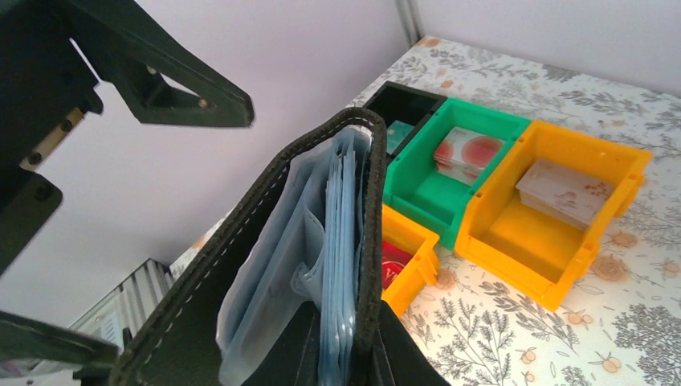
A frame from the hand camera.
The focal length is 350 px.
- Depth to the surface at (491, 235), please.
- Maybe 43.4 cm.
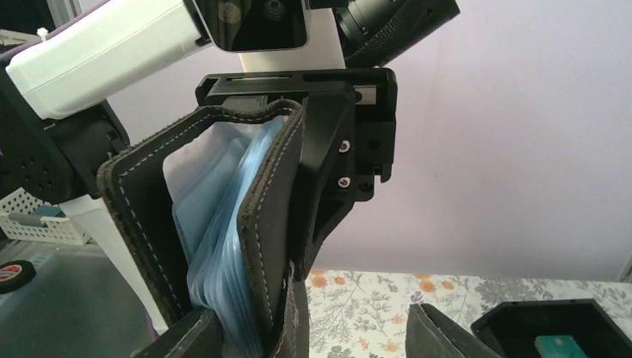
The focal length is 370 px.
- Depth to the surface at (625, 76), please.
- Maybe 56.2 cm.
